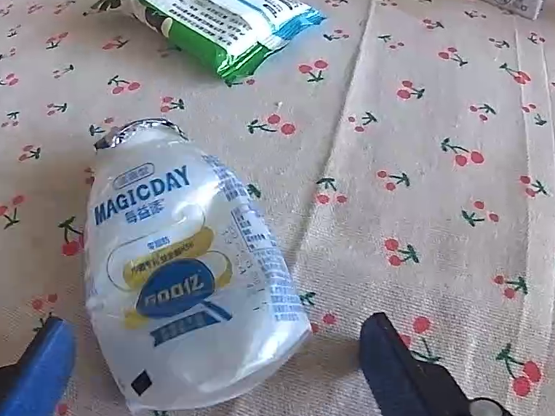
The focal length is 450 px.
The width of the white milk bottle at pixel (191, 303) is five centimetres.
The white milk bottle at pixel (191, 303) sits eleven centimetres from the camera.
